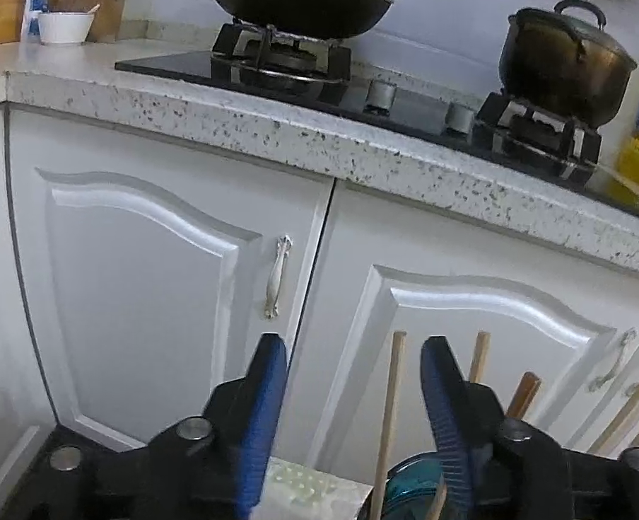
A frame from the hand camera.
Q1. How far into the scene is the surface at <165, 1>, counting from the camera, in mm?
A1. Approx. 864 millimeters.

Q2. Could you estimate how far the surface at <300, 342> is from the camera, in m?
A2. Approx. 0.530 meters.

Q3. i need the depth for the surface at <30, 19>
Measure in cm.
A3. Approx. 59.1 centimeters.

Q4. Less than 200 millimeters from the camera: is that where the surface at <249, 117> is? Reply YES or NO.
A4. NO.

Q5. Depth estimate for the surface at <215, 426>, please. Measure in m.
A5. Approx. 0.086 meters.

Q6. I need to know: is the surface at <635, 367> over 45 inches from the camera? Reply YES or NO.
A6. NO.

